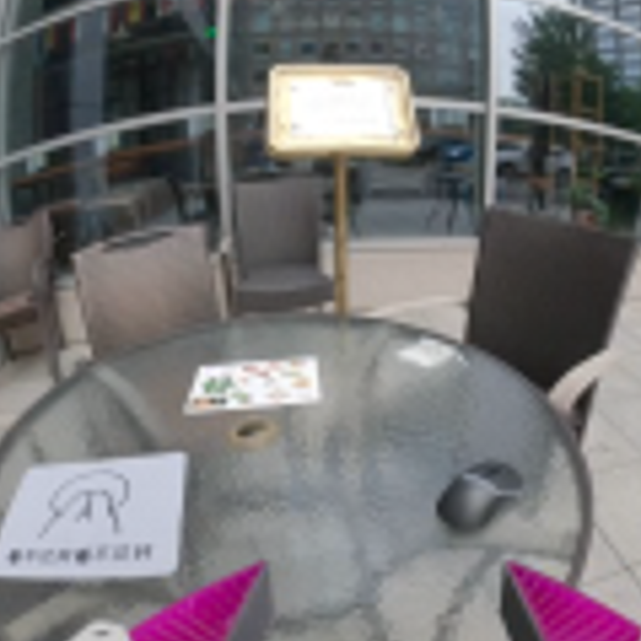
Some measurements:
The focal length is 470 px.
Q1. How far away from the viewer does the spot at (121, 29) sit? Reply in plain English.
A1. The spot at (121, 29) sits about 2.57 m away.

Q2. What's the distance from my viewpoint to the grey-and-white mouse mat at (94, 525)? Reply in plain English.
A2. The grey-and-white mouse mat at (94, 525) sits about 0.48 m away.

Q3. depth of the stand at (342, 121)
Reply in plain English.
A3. 1.28 m.

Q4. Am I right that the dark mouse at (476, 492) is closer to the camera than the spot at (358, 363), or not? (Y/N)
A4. Y

